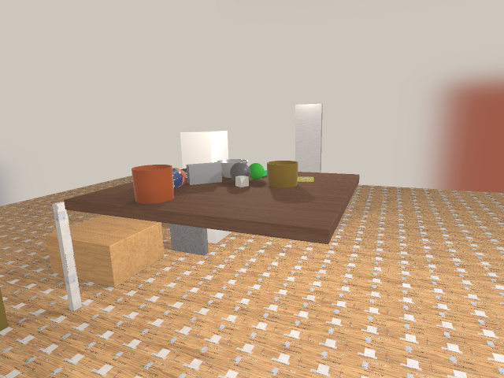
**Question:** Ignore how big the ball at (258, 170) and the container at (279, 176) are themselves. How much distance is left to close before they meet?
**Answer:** approximately 5.1 centimetres

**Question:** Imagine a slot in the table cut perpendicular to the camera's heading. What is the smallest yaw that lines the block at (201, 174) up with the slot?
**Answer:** approximately 21°

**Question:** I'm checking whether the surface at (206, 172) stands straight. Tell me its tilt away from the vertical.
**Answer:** approximately 0°

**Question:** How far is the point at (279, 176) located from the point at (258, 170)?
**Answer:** approximately 12.9 centimetres

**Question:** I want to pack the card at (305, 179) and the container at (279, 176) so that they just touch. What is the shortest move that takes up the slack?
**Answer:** approximately 2.3 centimetres

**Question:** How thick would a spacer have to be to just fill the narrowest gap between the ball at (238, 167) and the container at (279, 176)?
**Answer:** approximately 6.3 centimetres

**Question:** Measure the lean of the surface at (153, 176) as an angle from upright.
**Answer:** approximately 0°

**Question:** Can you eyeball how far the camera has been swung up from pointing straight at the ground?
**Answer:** approximately 77°

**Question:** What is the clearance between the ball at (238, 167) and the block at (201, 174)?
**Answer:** approximately 3.0 centimetres

